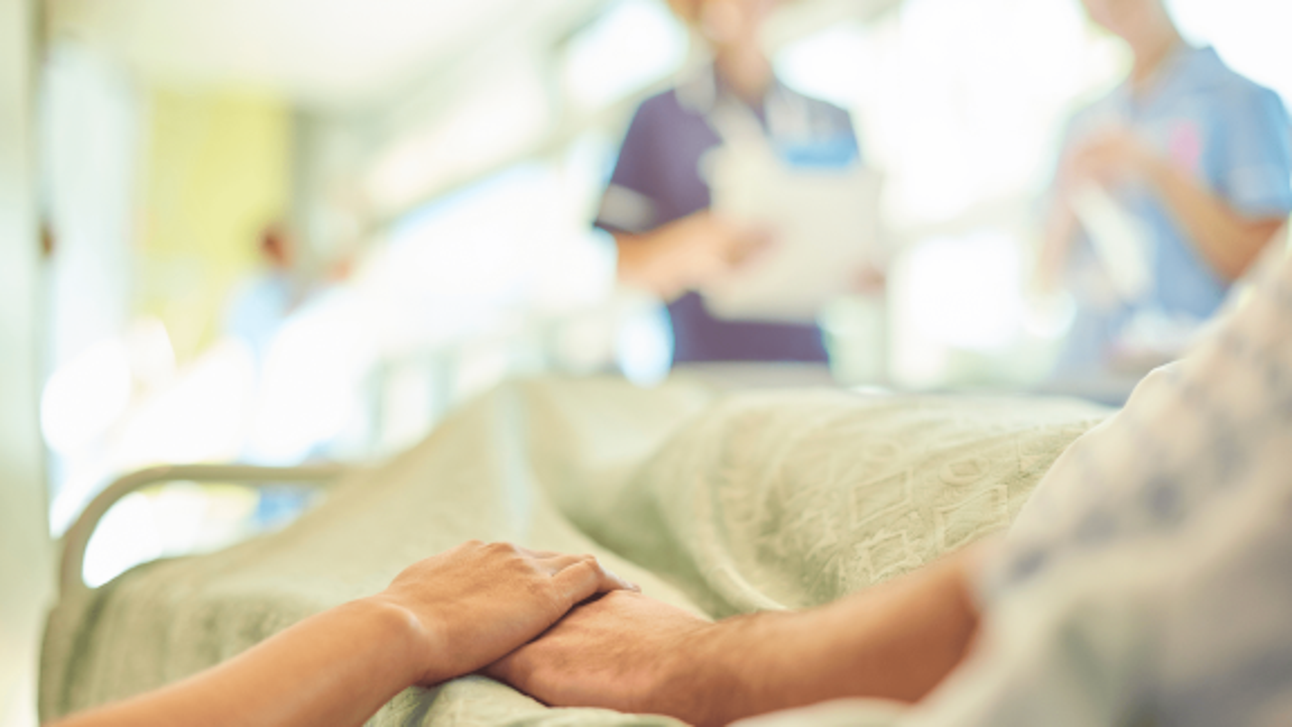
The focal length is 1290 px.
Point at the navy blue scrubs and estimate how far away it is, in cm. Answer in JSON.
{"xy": [685, 191], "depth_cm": 255.7}
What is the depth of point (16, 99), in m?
2.064
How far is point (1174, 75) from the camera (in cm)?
250.7
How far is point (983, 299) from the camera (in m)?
3.675
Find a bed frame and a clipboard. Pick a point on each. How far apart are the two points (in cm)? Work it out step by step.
Bed frame: pixel (171, 476), depth ≈ 200.7 cm
Clipboard: pixel (799, 232), depth ≈ 220.5 cm
Gap across the image ≈ 107.6 cm
Depth gap = 220.5 - 200.7 = 19.8 cm
Total distance = √(gap across the image² + depth gap²) = √(107.6² + 19.8²) = 109.4 cm
